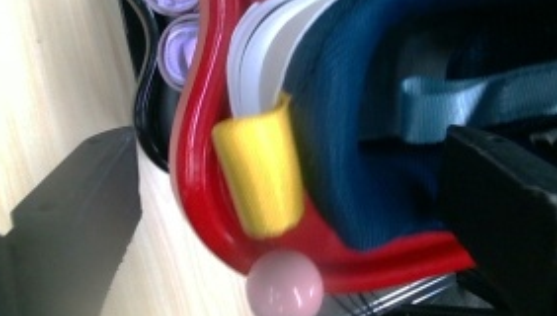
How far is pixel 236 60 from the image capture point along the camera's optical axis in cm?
16.6

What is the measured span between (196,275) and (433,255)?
0.380 m

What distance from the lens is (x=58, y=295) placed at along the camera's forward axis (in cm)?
7.0

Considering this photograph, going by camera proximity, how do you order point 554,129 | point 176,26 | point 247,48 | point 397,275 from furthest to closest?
1. point 176,26
2. point 397,275
3. point 247,48
4. point 554,129

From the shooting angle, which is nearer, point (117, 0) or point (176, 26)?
point (176, 26)

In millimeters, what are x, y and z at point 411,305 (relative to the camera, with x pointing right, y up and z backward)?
(424, -469, -1443)

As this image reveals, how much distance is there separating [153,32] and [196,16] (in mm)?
48

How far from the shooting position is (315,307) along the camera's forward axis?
173 mm

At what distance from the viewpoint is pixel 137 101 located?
1.188 ft

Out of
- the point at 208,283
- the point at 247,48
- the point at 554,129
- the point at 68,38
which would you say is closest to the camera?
the point at 554,129

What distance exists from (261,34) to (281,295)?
0.326 ft

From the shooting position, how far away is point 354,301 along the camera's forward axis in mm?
1382

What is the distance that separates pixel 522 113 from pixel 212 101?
0.109m

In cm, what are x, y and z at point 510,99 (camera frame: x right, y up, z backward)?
(6.8, 1.7, -13.0)

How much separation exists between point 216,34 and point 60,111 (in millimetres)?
332

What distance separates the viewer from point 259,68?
15.5cm

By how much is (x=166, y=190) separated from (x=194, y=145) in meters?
0.332

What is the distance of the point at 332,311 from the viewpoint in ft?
4.489

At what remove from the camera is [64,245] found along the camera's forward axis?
0.222 feet

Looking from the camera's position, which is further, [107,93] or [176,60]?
[107,93]

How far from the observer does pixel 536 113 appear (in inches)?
5.07

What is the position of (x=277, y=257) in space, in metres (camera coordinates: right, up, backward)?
(-0.001, -0.040, -0.175)

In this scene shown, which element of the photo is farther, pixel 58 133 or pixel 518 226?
pixel 58 133
